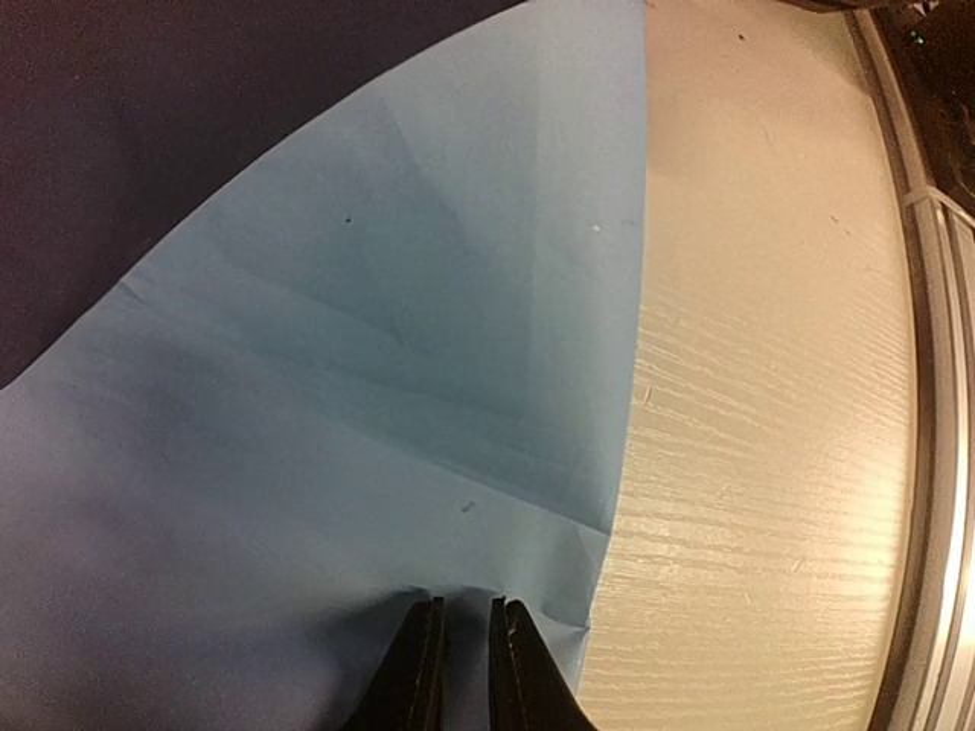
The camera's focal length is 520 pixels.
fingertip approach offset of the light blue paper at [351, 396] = 2.7 cm
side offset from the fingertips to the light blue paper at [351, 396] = Left: 2.5 cm
